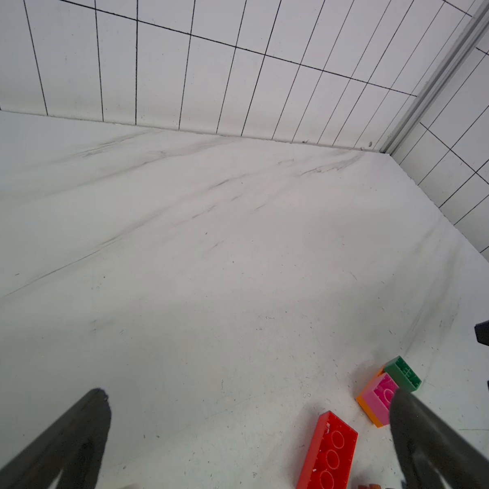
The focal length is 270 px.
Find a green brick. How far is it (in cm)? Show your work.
Position in the image: (397, 369)
Opposite edges: (389, 361), (416, 388)
Span in the image = √((416 − 389)² + (388 − 361)²) = 38 px
Real span ≈ 3.9 cm
Distance from the camera = focal length × real span ÷ span in the image = 270 × 3.9 ÷ 38 = 27.7 cm
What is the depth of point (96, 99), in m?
0.437
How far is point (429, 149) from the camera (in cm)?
69.4
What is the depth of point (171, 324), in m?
0.276
